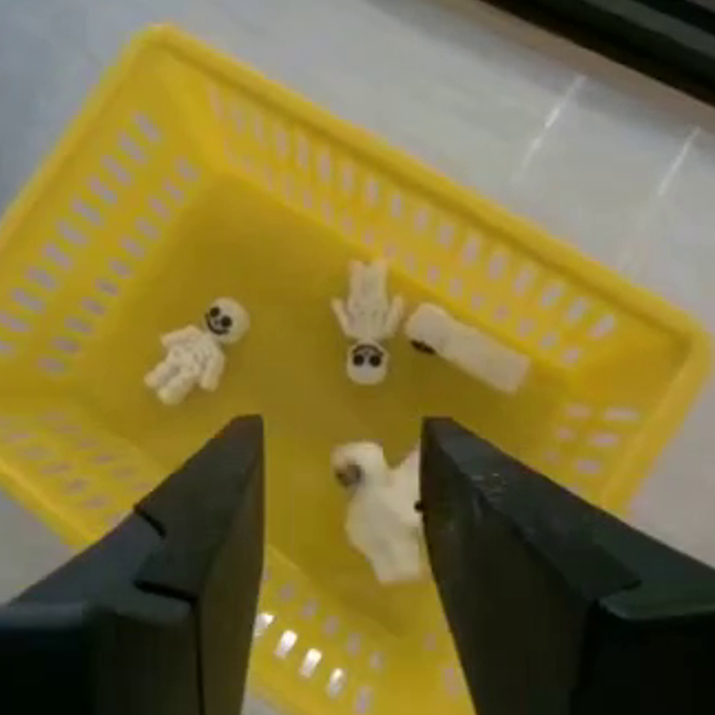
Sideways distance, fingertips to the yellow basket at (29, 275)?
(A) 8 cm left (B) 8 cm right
(A)
